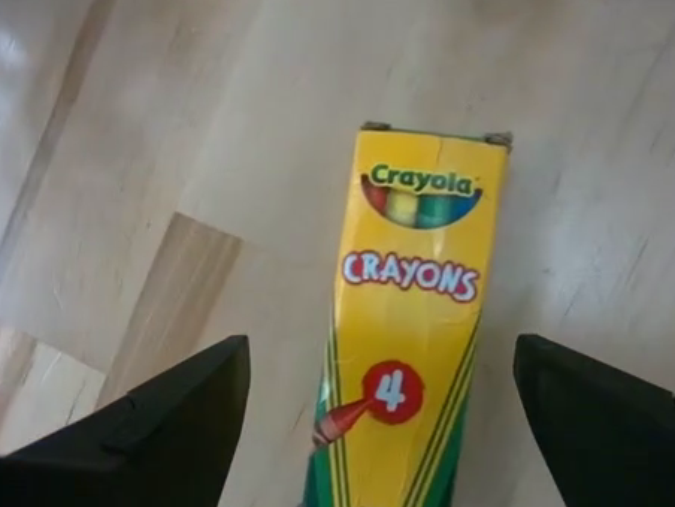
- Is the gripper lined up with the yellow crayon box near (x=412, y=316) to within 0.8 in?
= Yes.
